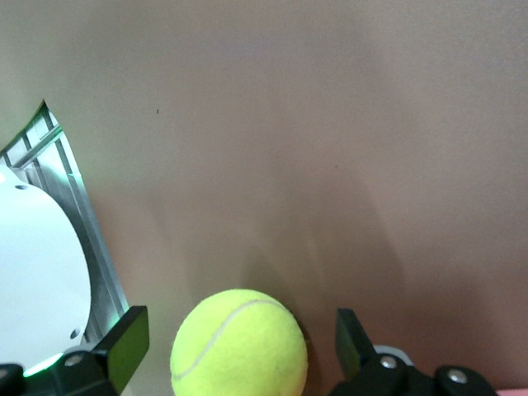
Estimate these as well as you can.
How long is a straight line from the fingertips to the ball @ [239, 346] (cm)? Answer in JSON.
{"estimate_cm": 3.3}

